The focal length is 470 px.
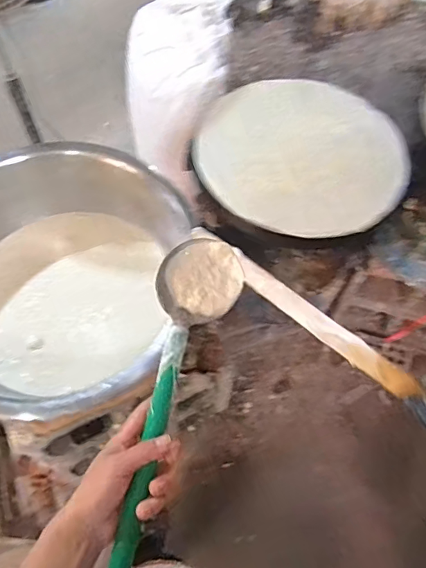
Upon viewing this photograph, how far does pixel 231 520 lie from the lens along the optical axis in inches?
53.04

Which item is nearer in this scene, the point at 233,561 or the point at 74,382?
the point at 74,382

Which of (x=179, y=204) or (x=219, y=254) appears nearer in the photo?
(x=219, y=254)

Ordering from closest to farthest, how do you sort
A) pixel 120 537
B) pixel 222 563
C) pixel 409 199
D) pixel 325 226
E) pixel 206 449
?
pixel 120 537
pixel 325 226
pixel 409 199
pixel 222 563
pixel 206 449

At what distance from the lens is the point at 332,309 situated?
4.980 ft

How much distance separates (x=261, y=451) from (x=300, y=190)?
0.906m

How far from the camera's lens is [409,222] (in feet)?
3.605

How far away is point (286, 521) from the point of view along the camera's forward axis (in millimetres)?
1369

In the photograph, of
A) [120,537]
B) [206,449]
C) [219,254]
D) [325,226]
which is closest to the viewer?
[120,537]

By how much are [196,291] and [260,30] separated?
100.2cm

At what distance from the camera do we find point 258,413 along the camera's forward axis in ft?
4.926

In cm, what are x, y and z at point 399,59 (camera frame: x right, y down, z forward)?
(50.5, -61.4, 125.4)

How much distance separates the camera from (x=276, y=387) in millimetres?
1539

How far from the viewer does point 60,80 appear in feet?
6.731

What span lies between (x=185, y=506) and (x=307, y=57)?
4.129ft

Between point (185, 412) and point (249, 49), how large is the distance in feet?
3.255

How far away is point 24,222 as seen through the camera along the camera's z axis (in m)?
0.892

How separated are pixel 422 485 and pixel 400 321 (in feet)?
1.568

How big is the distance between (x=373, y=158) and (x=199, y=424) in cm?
93.4

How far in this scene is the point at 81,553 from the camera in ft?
1.371

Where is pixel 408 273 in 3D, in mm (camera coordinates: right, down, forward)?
(503, -30, 1222)

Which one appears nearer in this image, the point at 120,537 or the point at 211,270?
the point at 120,537

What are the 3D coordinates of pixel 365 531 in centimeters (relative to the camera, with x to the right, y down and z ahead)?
(42.3, 68.3, 135.6)
